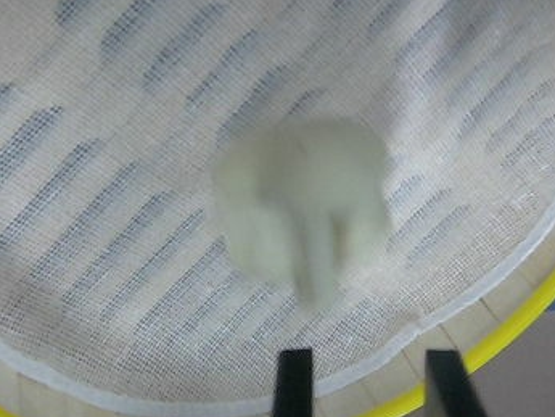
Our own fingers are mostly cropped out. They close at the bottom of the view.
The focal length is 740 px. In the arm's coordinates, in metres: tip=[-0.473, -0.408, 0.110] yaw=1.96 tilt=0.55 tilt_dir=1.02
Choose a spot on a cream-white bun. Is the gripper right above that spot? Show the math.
Cream-white bun: pixel (306, 202)
Going straight down, the gripper lands at: (270, 207)
Error right in the image ≈ 0.011 m
Error up in the image ≈ 0.001 m
Image right, in the arm's axes = (cos(yaw), sin(yaw)) = (cos(1.96), sin(1.96)) = (-0.379, 0.925)
Image up, in the arm's axes = (-sin(yaw), cos(yaw)) = (-0.925, -0.379)
Move = error right · image right + error up · image up = 0.011 · (-0.379, 0.925) + 0.001 · (-0.925, -0.379) = (-0.005, 0.010) m
Target = tip + move = (-0.473, -0.408) + (-0.005, 0.010) = (-0.478, -0.398) m
Length of the move = √((-0.005)² + 0.010²) = 0.011 m
Lined up (within 0.02 m)? 0.011 < 0.02, so yes
